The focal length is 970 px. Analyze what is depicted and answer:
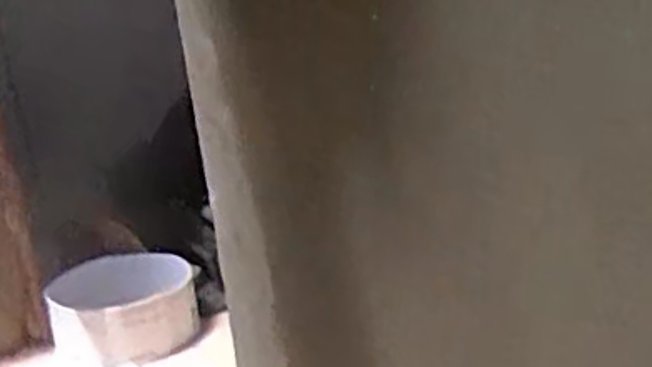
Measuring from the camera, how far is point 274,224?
0.444 meters

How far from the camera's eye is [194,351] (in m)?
1.163

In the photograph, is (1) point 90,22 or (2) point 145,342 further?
(1) point 90,22

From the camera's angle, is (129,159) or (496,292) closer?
(496,292)

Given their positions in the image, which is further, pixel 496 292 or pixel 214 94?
pixel 214 94

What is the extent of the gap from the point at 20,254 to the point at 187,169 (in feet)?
0.861

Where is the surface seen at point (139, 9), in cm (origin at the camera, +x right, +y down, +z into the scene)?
(-25.9, -24.1, 134.4)

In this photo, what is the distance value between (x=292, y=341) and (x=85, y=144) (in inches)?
39.50

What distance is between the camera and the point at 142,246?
135.6cm

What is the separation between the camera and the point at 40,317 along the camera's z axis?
47.93 inches

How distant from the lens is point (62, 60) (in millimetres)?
1377

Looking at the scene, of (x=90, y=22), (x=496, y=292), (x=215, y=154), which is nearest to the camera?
(x=496, y=292)

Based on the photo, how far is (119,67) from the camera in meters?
1.373

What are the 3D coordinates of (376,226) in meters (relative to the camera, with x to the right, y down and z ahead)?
(0.020, 0.017, 0.381)

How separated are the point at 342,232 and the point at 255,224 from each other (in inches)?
2.74

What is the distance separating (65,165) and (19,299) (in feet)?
0.803

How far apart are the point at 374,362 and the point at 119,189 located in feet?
3.406

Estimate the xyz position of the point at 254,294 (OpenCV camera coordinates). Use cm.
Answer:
(-3.5, 5.4, 47.4)

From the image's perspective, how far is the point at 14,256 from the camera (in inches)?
47.57

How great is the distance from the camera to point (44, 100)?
4.548 feet

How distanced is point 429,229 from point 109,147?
3.587 feet

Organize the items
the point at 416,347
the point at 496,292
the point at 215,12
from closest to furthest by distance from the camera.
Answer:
1. the point at 496,292
2. the point at 416,347
3. the point at 215,12

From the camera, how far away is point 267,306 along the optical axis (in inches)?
18.37
